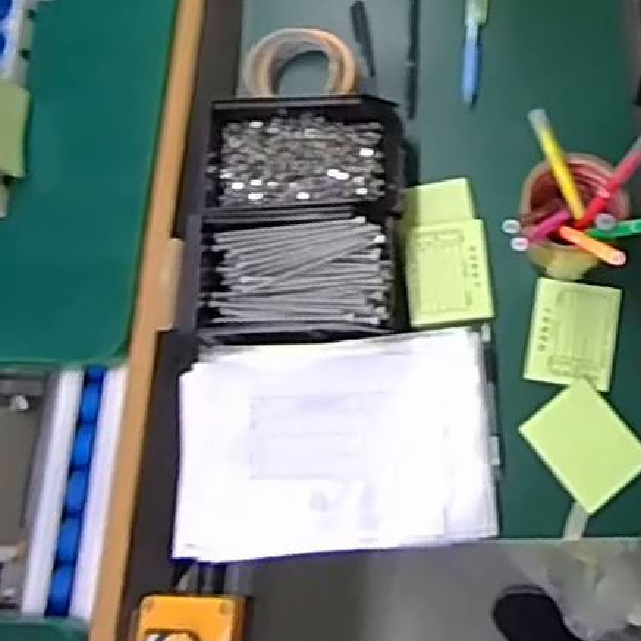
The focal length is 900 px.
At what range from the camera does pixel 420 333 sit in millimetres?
779

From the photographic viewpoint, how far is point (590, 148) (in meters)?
0.790

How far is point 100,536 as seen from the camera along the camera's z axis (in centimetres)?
81.3

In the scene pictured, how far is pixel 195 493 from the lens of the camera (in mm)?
793

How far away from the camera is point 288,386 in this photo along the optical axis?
79.1 cm

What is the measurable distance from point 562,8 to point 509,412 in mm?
391

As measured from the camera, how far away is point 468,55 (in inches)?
33.16

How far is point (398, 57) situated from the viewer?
2.826ft

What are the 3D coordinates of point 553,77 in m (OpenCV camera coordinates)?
(0.220, -0.230, 0.807)

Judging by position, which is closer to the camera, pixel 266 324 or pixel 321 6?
pixel 266 324

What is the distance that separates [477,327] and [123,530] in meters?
0.337

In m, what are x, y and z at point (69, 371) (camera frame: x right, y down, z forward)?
(-0.215, 0.042, 0.858)

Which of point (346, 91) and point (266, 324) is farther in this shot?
point (346, 91)

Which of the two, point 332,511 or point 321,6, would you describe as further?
point 321,6

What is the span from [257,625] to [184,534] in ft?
1.891

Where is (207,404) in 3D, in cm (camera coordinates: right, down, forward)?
(-9.1, 6.9, 80.4)

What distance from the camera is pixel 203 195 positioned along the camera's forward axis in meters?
0.804

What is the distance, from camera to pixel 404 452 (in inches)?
29.93

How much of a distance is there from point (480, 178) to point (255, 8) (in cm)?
29.2

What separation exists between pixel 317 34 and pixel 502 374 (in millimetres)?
370

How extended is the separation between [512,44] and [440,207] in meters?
0.179
